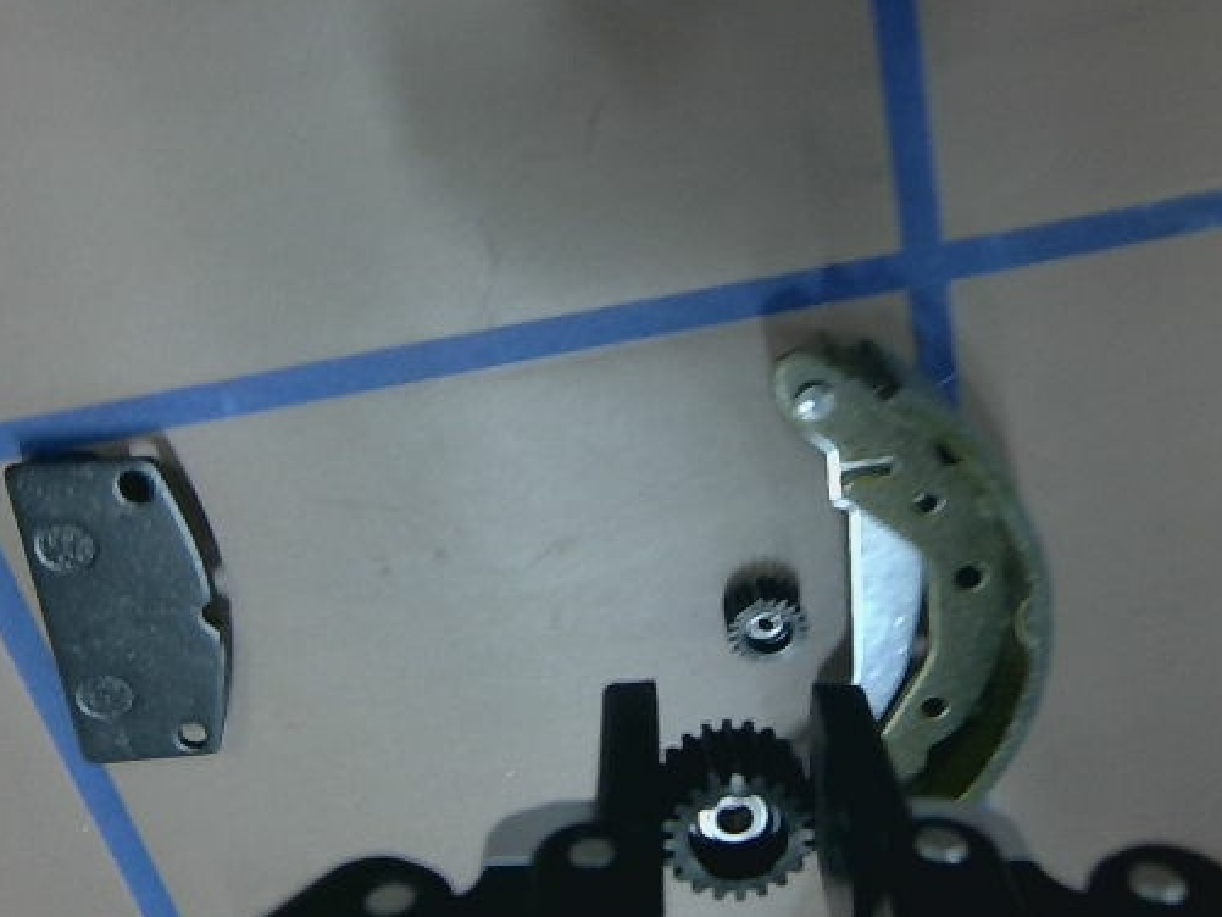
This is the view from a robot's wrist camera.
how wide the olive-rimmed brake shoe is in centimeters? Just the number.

4.6

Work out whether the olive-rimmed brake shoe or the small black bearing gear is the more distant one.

olive-rimmed brake shoe

